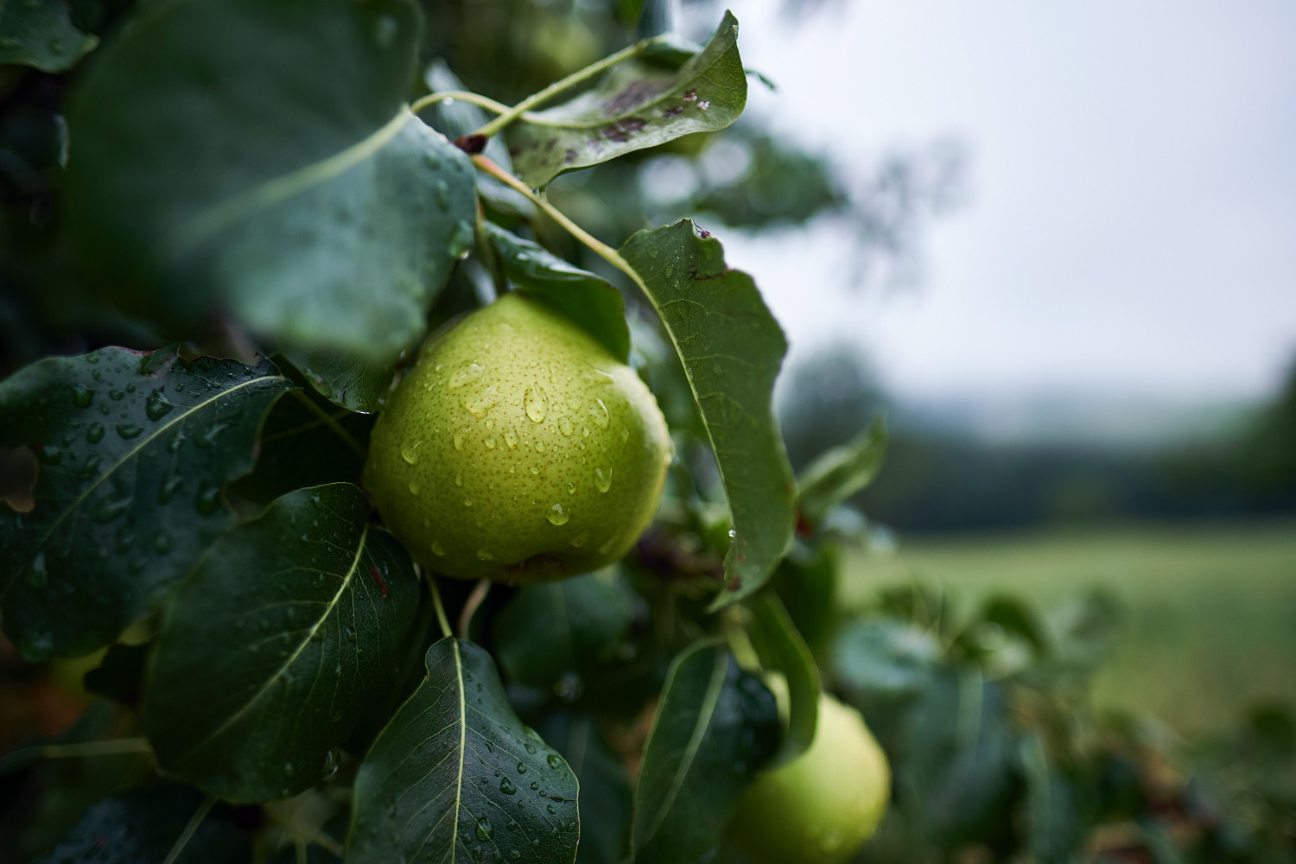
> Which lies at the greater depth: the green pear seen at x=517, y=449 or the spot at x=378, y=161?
green pear seen at x=517, y=449
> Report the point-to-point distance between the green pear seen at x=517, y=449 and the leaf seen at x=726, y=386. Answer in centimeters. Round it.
4
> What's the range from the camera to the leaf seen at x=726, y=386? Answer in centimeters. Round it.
16
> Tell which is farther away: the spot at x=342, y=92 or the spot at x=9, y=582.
spot at x=9, y=582
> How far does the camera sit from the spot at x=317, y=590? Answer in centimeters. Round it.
15
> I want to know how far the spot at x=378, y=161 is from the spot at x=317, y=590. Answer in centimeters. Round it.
8
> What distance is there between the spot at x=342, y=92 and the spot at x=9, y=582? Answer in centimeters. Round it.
10
